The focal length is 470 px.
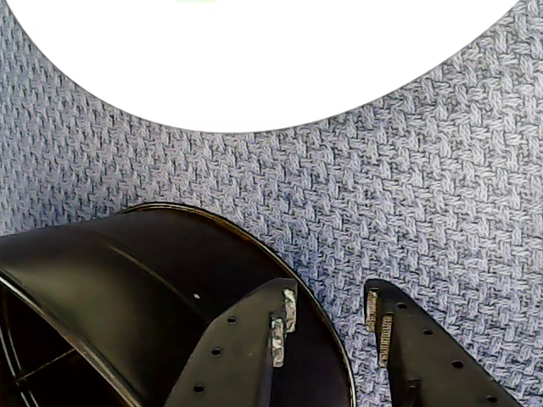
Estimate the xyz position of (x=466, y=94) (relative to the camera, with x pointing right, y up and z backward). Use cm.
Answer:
(5.3, 3.5, -14.2)

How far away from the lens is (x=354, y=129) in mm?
165

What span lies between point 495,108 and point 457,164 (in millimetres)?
24

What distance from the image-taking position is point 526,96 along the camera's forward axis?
13.2 cm

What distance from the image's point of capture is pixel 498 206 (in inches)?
5.84

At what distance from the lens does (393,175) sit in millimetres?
163

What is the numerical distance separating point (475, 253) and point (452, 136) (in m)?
0.04

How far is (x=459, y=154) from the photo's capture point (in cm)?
15.0

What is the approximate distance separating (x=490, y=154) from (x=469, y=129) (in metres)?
0.01

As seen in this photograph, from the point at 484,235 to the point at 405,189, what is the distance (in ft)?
0.11

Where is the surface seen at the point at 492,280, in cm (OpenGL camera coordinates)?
(6.9, -2.9, -15.7)

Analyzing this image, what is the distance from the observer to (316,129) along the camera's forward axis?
6.76 inches

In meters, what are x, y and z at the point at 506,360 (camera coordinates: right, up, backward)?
(0.081, -0.065, -0.163)

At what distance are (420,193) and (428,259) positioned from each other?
26 millimetres

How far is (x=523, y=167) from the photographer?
0.14m

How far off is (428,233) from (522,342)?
60 mm

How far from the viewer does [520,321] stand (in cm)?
15.6

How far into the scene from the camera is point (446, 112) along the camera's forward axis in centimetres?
14.7
